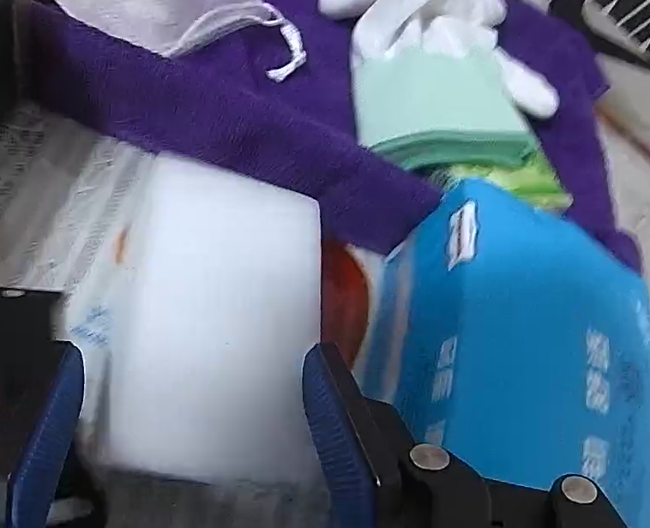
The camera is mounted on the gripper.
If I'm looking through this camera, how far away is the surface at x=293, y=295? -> 0.134 meters.
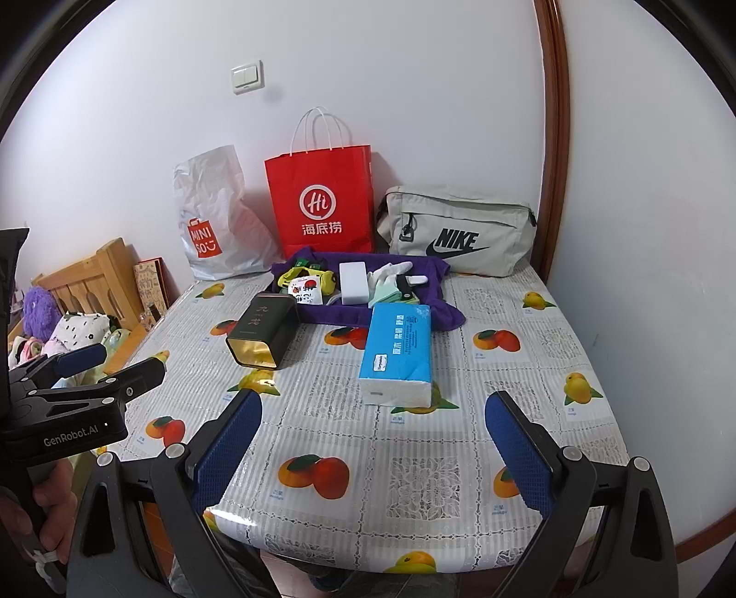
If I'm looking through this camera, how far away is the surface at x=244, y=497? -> 0.252 meters.
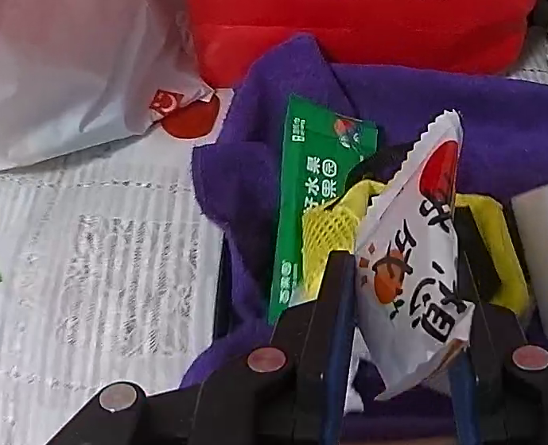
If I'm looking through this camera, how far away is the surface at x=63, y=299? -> 0.254 meters.
